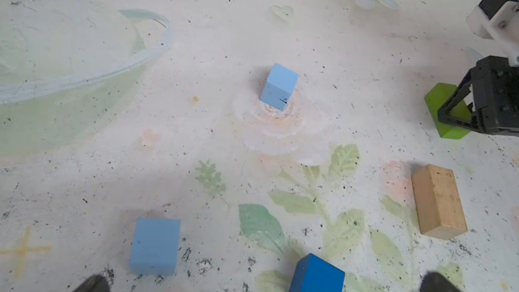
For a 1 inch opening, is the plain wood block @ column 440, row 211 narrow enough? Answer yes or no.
no

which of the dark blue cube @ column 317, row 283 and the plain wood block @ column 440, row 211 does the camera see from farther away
the plain wood block

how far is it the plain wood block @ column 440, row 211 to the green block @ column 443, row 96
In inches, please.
6.5 inches

